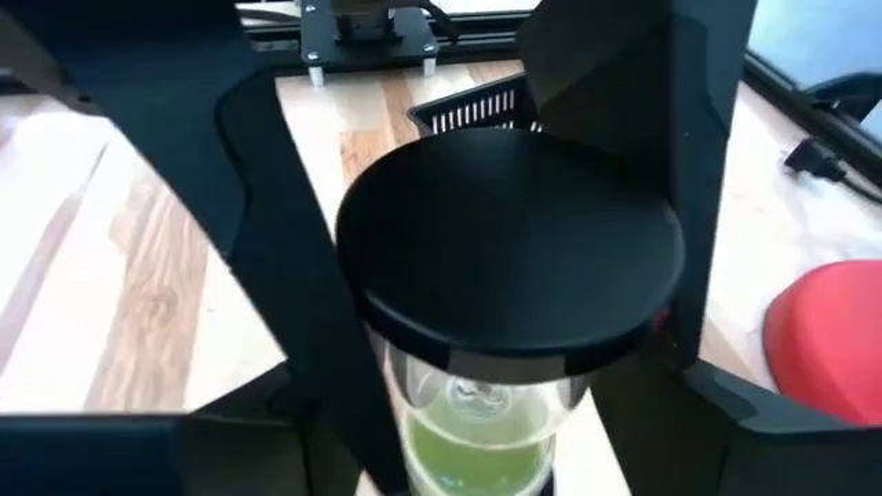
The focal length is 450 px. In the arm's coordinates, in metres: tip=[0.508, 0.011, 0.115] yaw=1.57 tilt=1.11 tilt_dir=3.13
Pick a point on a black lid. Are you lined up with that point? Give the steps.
Black lid: pixel (513, 254)
Spot straight below the gripper: (484, 326)
Gap right in the image ≈ -0.002 m
Gap up in the image ≈ -0.022 m, after correcting for the viewing angle (in raw pixels, the point is above the landing spot)
Image right, in the arm's axes = (cos(yaw), sin(yaw)) = (cos(1.57), sin(1.57)) = (0.001, 1.000)
Image up, in the arm's axes = (-sin(yaw), cos(yaw)) = (-1.000, 0.001)
Move = gap right × image right + gap up × image up = -0.002 × (0.001, 1.000) + (-0.022) × (-1.000, 0.001) = (0.022, -0.002) m
Target = tip + move = (0.508, 0.011) + (0.022, -0.002) = (0.530, 0.009) m
Distance to move = √(0.022² + (-0.002)²) = 0.022 m
Lined up (within 0.02 m)? 0.022 ≥ 0.02, so no
